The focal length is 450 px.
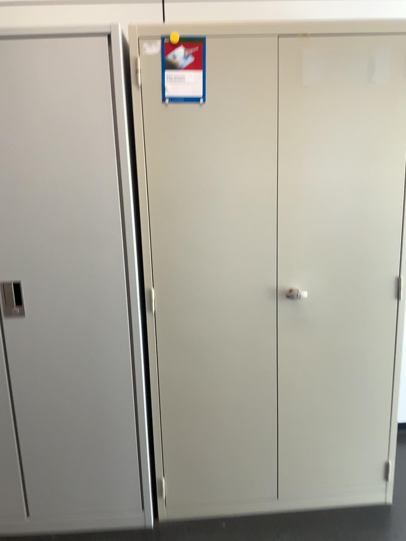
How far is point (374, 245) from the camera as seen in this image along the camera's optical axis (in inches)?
66.9

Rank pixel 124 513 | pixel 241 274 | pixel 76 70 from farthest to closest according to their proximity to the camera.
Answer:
pixel 124 513 → pixel 241 274 → pixel 76 70

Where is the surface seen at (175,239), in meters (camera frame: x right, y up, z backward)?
(-0.10, 0.11, -1.64)

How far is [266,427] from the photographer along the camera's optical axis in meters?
1.83

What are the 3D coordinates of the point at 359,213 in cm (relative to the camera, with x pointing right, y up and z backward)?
(58, 21, -167)

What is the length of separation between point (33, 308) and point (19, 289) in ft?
0.28

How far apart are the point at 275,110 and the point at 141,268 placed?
2.41 ft

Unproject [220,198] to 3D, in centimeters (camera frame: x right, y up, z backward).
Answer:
(6, 25, -162)

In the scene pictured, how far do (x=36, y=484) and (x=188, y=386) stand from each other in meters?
0.72

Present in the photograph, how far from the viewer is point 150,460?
5.94 feet

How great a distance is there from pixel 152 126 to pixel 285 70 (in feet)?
1.63

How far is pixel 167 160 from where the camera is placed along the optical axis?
158 cm

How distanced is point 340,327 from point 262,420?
490 millimetres

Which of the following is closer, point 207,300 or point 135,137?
point 135,137

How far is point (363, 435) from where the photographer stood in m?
1.86

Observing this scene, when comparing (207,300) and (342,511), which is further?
(342,511)

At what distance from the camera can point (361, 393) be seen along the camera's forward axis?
71.8 inches

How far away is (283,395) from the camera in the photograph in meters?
1.80

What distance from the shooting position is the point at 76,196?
5.13ft

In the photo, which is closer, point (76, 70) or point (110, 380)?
point (76, 70)

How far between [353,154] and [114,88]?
0.86m

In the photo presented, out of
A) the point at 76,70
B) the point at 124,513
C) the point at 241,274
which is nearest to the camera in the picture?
the point at 76,70

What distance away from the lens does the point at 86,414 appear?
174 cm
